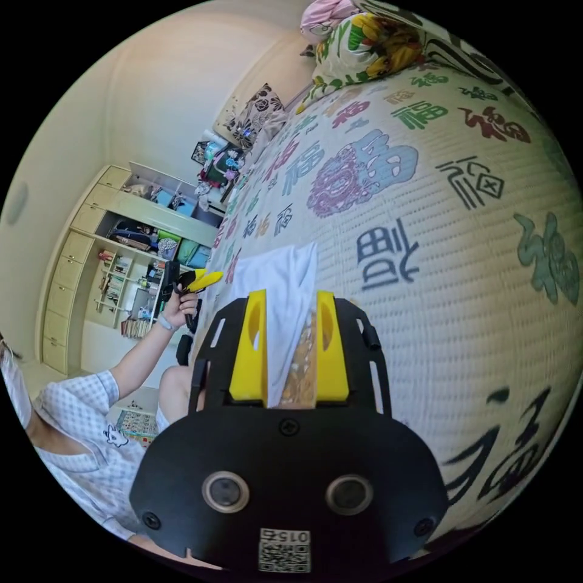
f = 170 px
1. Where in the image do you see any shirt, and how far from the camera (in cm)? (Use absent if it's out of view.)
<280, 291>, 26.1 cm
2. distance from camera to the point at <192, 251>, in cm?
Around 241.7 cm.
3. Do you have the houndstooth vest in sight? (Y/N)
N.
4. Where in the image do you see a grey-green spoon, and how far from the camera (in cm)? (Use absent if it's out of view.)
absent
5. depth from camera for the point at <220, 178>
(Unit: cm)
167.8 cm or so.
